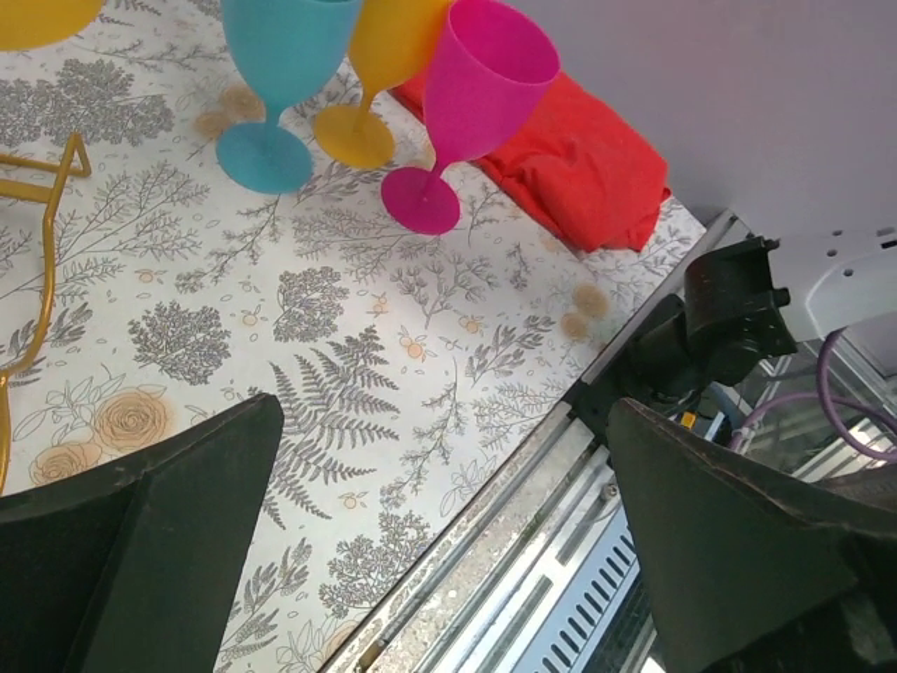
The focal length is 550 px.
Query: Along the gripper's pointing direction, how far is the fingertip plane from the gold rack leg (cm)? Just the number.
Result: 18.7
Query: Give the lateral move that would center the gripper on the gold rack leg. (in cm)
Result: left: 23.9
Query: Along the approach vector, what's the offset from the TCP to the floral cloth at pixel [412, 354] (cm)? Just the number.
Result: 18.1
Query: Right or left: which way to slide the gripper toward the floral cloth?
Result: left
